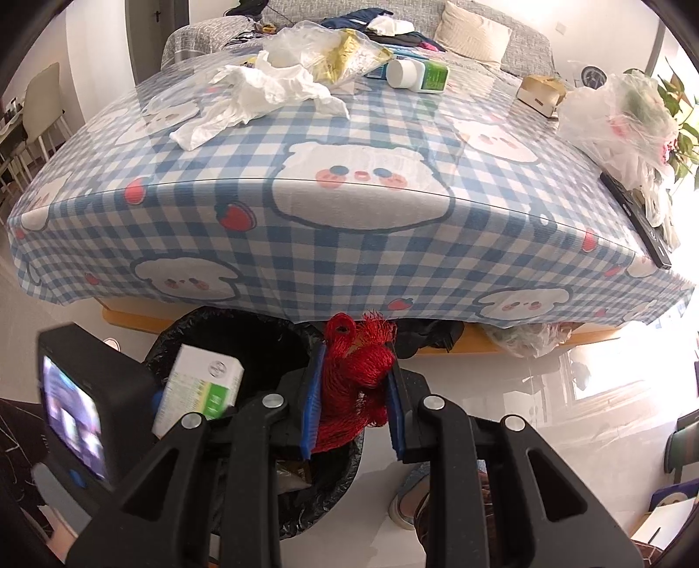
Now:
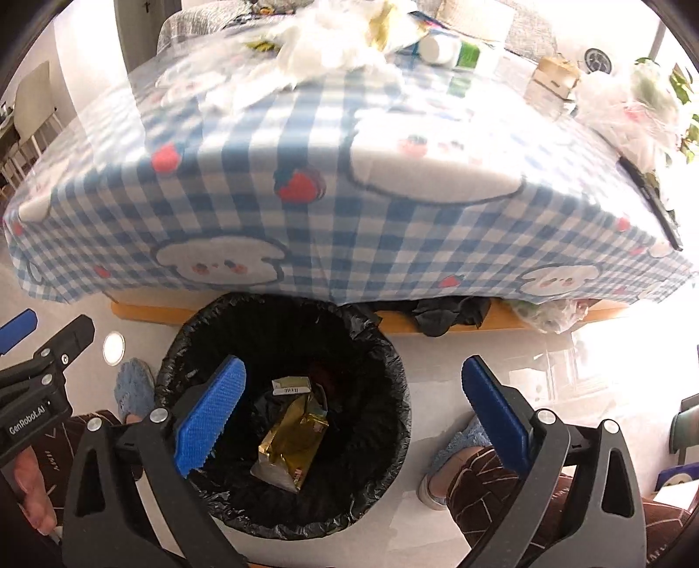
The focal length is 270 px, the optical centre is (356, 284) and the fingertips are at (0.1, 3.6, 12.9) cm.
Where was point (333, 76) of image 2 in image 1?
[288, 109]
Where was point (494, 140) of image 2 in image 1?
[435, 163]
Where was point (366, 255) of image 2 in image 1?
[306, 278]
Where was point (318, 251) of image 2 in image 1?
[263, 273]
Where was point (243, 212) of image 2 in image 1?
[196, 237]
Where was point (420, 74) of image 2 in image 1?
[379, 101]
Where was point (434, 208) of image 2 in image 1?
[358, 234]
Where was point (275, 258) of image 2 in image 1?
[229, 277]
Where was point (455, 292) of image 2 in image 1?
[409, 315]
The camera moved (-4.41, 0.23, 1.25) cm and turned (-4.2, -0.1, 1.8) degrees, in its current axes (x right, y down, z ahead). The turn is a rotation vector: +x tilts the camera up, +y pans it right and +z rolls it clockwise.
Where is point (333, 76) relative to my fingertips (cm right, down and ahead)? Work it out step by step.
Same point in image 1: (288, 109)
Lens distortion: too large to triangulate
Estimated depth ≈ 16.5 cm
Right of the camera ≈ -1.8 cm
Down from the camera ≈ -16.3 cm
From the fingertips = (right, down, depth) − fingertips = (-1.8, -16.3, 16.5) − (0.1, 3.6, 12.9) = (-1.9, -19.9, 3.6) cm
Between the fingers? no
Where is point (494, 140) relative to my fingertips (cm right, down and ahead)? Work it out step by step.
Same point in image 1: (435, 163)
Lens distortion: too large to triangulate
Estimated depth ≈ 14.1 cm
Right of the camera ≈ 9.1 cm
Down from the camera ≈ -9.5 cm
From the fingertips = (right, down, depth) − fingertips = (9.1, -9.5, 14.1) − (0.1, 3.6, 12.9) = (9.0, -13.1, 1.2) cm
Between the fingers? no
